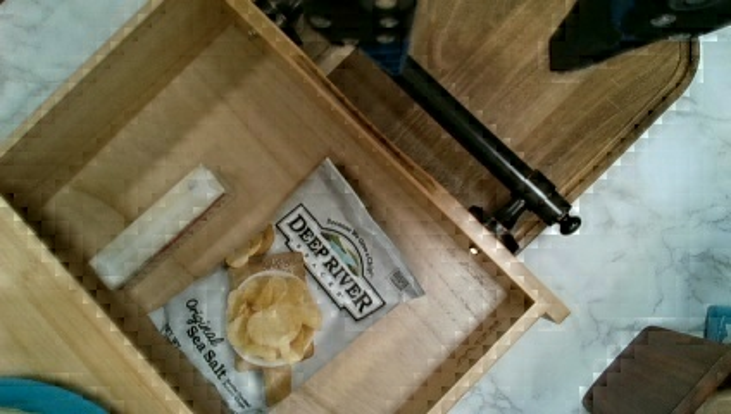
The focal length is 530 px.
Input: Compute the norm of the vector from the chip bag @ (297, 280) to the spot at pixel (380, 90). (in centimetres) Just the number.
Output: 18
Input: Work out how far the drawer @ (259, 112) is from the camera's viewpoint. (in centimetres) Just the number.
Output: 45
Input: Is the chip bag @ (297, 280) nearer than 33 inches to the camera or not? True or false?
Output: true
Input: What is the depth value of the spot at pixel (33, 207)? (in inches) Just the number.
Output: 17
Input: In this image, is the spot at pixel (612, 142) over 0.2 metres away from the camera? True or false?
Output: true
